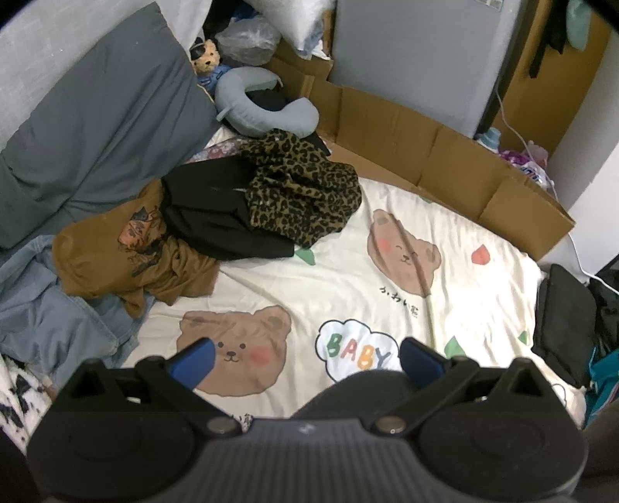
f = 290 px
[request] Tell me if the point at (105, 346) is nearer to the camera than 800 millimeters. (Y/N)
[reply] Y
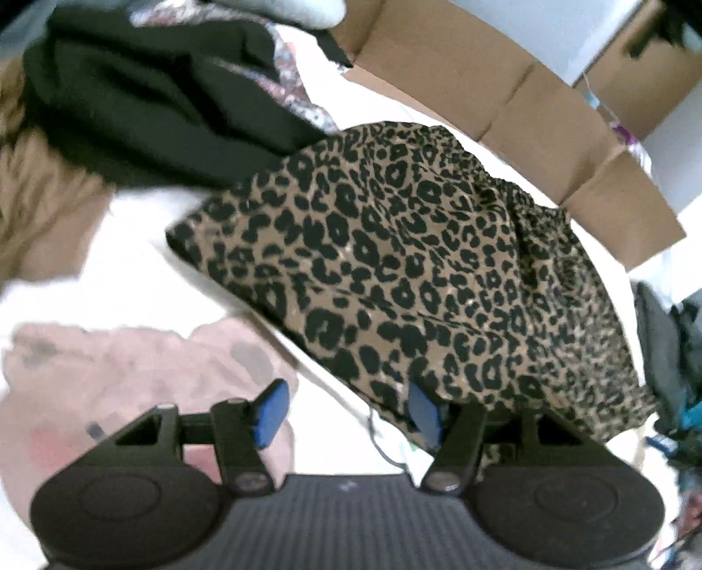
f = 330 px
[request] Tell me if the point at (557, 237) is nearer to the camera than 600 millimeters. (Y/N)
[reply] Y
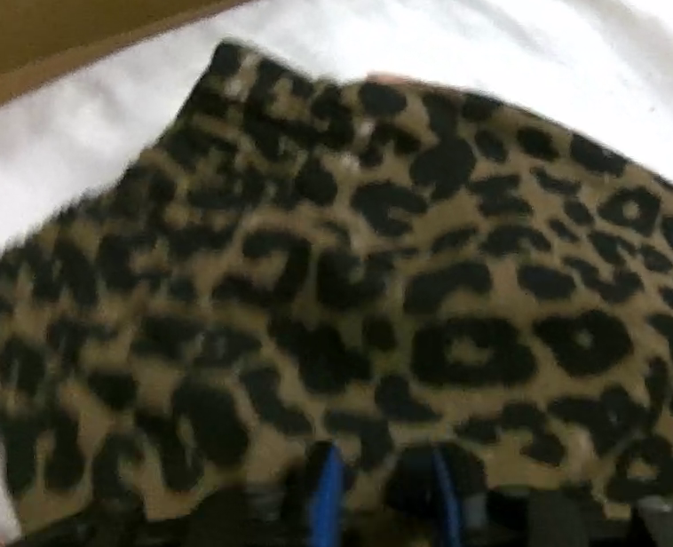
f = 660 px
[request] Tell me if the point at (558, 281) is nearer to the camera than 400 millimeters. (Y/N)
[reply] Y
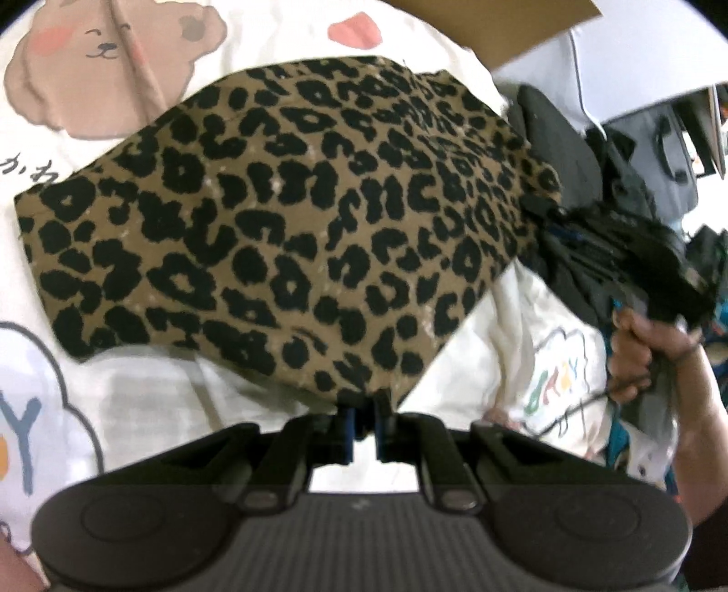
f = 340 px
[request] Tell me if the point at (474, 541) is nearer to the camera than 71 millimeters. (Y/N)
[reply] Y
